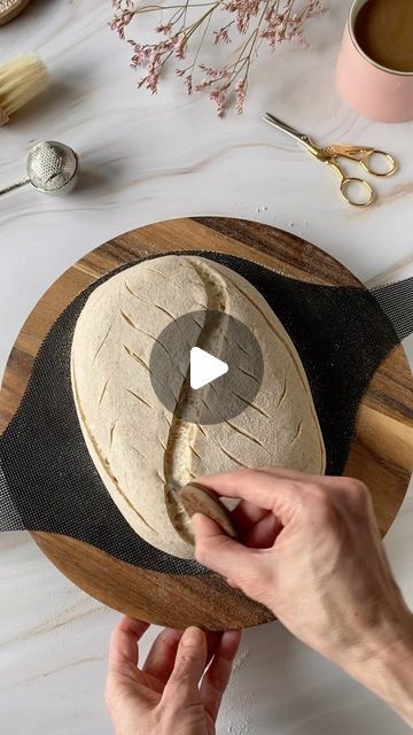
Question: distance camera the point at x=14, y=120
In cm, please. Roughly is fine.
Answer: Around 101 cm

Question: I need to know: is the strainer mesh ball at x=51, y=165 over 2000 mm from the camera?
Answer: No

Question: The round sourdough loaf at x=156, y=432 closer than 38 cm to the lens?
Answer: No

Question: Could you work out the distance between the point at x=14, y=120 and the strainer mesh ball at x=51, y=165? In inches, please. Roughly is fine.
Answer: Around 3 in

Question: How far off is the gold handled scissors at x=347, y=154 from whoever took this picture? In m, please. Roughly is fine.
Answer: Around 0.99 m

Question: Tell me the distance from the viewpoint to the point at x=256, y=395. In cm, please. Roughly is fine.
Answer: Around 87 cm

